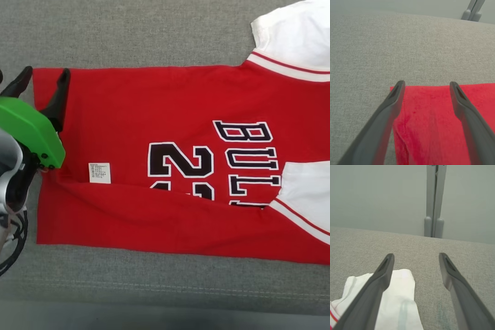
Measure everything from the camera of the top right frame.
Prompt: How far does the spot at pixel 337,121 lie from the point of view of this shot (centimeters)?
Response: ~15.0 centimeters

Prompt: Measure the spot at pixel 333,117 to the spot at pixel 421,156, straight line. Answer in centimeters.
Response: ~12.1 centimeters

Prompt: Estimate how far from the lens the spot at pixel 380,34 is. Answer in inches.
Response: ~9.0 inches

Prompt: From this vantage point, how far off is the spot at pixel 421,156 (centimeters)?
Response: ~13.2 centimeters

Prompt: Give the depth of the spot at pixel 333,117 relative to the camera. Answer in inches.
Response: ~6.0 inches

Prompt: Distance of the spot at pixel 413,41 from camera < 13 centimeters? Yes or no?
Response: no

